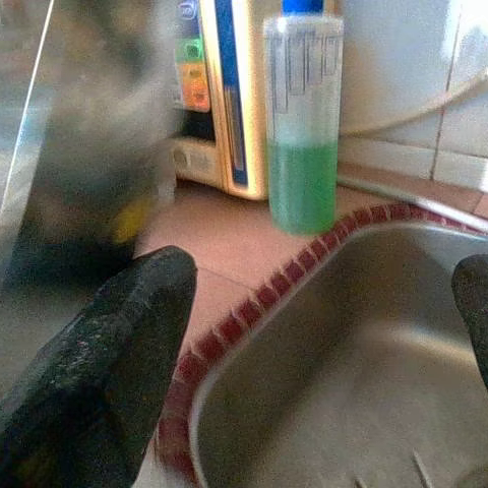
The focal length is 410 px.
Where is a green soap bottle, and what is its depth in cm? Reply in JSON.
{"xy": [305, 121], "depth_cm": 30.9}
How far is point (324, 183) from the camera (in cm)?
34.3
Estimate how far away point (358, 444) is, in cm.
35.7
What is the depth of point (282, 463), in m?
0.335
